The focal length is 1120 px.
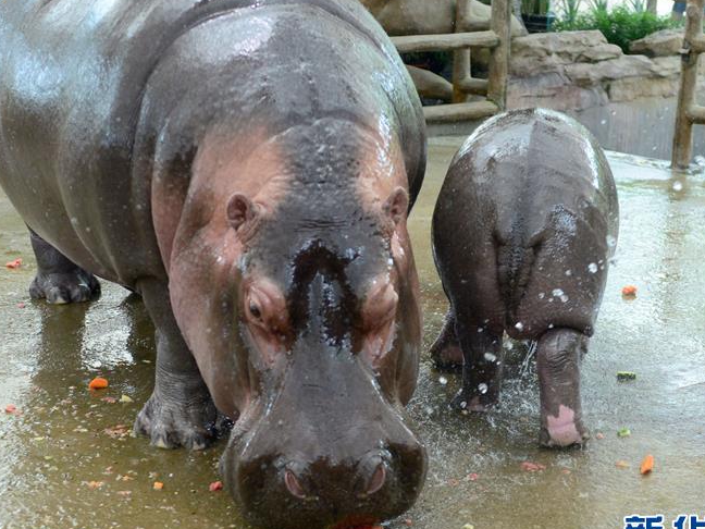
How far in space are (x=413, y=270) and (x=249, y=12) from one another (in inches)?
33.9

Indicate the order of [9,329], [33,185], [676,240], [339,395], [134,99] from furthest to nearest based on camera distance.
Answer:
[676,240]
[9,329]
[33,185]
[134,99]
[339,395]

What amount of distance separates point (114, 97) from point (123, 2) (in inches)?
14.4

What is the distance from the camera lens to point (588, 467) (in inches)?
123

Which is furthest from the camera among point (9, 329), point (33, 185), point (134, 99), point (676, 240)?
point (676, 240)

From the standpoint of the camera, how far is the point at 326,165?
8.33 ft

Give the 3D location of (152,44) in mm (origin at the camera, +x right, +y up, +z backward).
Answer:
(-539, 595, -3026)

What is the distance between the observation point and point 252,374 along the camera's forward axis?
2.51m

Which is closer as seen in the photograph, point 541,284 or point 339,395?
point 339,395

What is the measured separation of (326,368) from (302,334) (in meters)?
0.09

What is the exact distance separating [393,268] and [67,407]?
1504 mm

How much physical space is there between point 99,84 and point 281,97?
2.20ft

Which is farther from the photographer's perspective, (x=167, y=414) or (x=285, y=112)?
(x=167, y=414)

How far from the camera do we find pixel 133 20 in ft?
10.2

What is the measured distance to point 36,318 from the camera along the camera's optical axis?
4433 millimetres

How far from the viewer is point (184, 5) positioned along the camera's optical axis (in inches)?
120

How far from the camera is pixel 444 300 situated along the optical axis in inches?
182

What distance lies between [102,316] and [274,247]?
222 cm

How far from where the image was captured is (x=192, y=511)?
286 cm

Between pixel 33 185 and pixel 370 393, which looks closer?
pixel 370 393

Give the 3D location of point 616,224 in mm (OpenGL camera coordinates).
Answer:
(832, 125, -3593)

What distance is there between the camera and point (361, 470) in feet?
7.82

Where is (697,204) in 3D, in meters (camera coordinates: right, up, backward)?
(1.95, 0.34, -6.44)
